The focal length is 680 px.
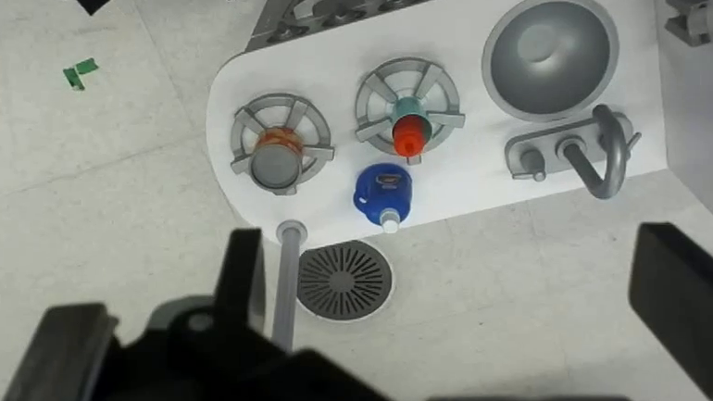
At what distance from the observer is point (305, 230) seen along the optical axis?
3.211 feet

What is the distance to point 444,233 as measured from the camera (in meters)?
1.517

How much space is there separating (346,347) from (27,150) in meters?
0.855

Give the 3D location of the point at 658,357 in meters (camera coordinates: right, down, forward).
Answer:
(0.726, 0.379, 1.676)

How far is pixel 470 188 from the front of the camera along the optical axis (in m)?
0.950

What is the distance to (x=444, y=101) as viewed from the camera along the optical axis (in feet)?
2.886

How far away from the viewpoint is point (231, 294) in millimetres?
126

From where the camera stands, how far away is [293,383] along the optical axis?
9.2 cm

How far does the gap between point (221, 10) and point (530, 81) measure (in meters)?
0.630

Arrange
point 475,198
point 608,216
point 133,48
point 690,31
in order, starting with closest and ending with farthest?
point 690,31, point 475,198, point 133,48, point 608,216

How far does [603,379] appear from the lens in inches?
67.23

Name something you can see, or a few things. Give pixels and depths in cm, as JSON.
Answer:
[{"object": "nozzle", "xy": [613, 148], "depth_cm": 81.8}]

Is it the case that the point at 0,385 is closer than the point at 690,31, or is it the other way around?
the point at 690,31

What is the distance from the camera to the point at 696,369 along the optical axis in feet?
0.455

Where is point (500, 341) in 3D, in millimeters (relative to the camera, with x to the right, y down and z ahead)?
(345, 338, 1657)

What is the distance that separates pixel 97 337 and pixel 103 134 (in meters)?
1.359

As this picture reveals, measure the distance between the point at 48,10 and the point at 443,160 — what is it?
32.43 inches

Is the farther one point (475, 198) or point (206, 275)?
point (206, 275)
